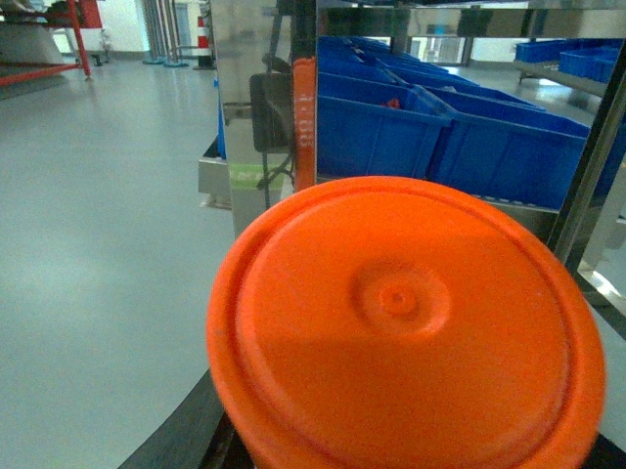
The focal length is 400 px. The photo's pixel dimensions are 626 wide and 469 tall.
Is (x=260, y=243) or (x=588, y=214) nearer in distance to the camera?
(x=260, y=243)

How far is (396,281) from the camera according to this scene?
72 mm

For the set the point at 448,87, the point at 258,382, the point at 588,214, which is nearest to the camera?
the point at 258,382

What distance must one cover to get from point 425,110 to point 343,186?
92.4cm

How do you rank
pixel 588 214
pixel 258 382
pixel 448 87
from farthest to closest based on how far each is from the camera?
pixel 448 87 > pixel 588 214 > pixel 258 382

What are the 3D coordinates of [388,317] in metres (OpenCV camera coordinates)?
(0.012, 0.013, 0.071)

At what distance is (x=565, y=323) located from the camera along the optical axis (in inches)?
2.65

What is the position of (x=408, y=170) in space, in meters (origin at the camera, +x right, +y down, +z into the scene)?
(0.192, -0.159, 0.854)

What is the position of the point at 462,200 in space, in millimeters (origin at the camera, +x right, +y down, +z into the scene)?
(26, -8, 71)

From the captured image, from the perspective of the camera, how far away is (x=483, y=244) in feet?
0.229

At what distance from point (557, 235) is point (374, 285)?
925 millimetres

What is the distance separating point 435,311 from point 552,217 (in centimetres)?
95.0

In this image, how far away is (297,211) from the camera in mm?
69

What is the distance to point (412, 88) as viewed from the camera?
1.094 m

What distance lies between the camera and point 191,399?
0.077 metres

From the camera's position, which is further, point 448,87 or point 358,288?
point 448,87

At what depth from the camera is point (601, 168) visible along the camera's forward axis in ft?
2.395

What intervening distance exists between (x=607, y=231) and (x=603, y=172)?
117 millimetres

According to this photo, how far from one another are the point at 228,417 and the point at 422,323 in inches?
1.52

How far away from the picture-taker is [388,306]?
71 millimetres

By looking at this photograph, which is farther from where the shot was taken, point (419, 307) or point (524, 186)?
point (524, 186)

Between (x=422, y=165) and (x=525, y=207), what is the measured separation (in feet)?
0.816

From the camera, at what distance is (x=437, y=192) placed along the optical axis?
71 mm
